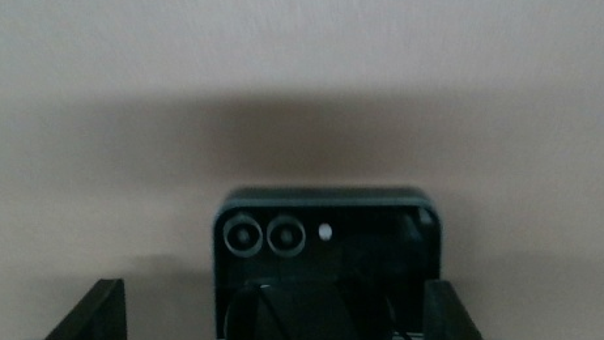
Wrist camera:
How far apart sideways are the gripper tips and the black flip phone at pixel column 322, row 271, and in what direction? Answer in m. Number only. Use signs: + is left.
-0.015
